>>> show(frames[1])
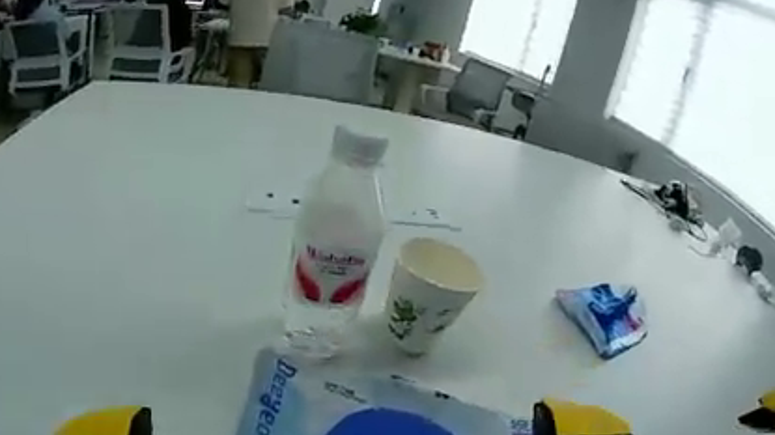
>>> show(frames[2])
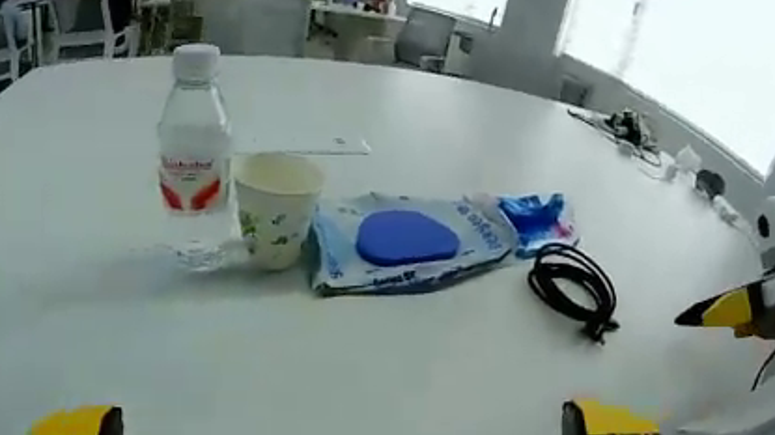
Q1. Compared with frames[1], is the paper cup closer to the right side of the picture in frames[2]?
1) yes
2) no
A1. 2) no

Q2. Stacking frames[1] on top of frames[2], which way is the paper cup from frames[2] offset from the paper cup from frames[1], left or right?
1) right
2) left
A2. 2) left

